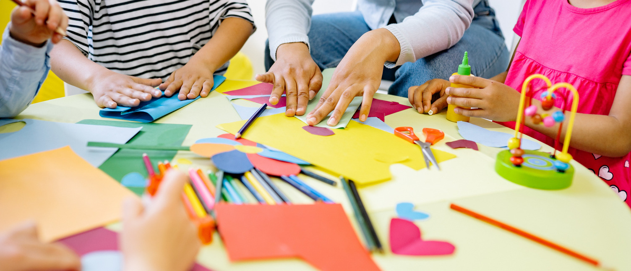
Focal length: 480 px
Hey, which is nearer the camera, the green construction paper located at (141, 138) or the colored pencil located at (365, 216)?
The colored pencil

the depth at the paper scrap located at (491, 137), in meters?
Around 0.790 m

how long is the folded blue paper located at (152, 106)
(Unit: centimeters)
Around 22.8 cm

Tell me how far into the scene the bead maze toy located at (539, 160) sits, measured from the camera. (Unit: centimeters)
Around 66.4 cm

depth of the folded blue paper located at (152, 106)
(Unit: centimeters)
Around 88.2 cm

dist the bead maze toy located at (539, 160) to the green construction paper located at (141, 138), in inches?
Around 23.0 in

